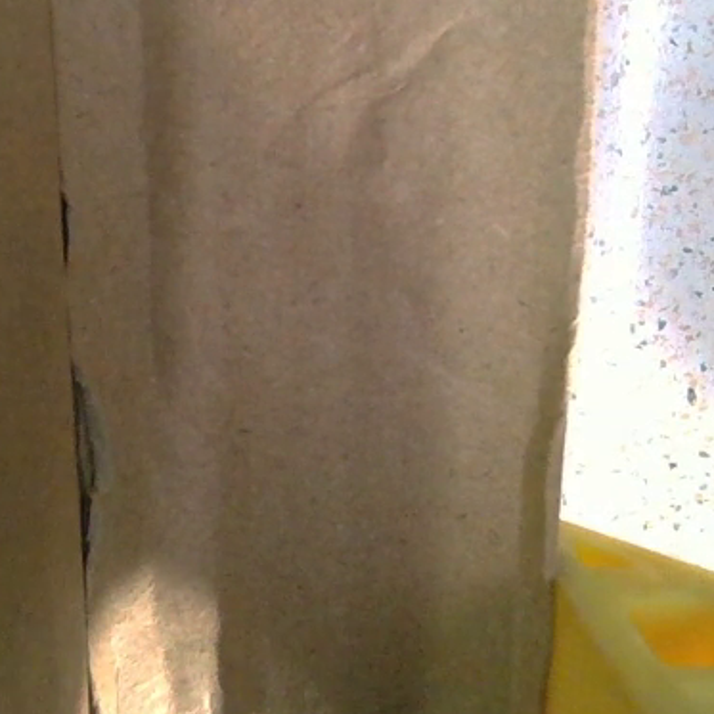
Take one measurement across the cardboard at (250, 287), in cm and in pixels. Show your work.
Actual size ~ 4.4 cm
Edges: (71, 287), (573, 287)
Size in pixels = 573 - 71 = 502 px
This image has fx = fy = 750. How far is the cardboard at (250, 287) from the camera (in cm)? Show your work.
Distance = focal length * actual size / size in pixels = 750 * 4.4 / 502 = 6.6 cm
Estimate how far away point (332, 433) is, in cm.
7.0
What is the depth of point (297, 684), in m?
0.075
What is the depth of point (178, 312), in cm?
6.9
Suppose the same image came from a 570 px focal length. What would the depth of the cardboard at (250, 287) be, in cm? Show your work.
Distance = focal length * actual size / size in pixels = 570 * 4.4 / 502 = 5.0 cm
